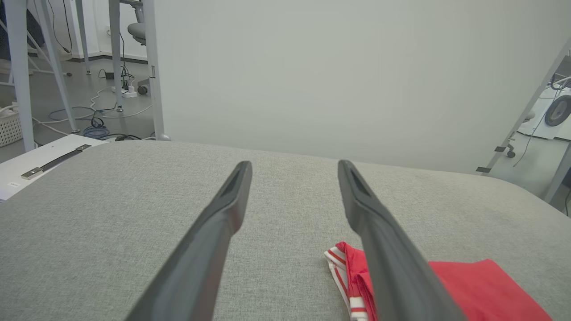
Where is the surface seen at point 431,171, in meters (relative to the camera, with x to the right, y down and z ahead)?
(0.371, 0.049, 0.547)

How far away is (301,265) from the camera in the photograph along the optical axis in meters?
0.241

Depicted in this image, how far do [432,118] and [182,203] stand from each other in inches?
29.12

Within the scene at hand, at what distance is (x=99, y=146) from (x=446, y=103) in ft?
2.983

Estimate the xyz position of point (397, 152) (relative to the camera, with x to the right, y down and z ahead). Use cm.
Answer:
(38.4, 0.0, 74.2)

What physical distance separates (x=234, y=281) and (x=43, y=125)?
154.5 cm

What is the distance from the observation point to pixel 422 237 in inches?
12.00

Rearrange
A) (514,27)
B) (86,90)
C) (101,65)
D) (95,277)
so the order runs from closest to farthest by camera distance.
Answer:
(95,277) → (514,27) → (86,90) → (101,65)

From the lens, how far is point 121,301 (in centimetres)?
18.5

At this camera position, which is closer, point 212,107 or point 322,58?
point 322,58

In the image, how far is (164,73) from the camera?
615 mm

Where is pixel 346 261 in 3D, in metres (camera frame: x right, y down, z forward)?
(0.063, 0.112, 0.222)

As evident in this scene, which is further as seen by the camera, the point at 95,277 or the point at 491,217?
the point at 491,217

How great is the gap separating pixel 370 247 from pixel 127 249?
26.1 cm

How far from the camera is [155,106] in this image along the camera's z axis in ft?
2.173

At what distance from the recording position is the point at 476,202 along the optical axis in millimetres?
423

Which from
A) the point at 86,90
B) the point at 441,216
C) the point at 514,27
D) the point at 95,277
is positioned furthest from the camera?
the point at 86,90

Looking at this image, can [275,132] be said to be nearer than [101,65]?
Yes

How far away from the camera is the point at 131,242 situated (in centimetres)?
23.4

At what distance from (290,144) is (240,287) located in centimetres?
54.1

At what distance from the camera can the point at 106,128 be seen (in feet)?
3.902

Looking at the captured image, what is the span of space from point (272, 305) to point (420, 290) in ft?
0.633

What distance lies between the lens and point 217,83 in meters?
0.628
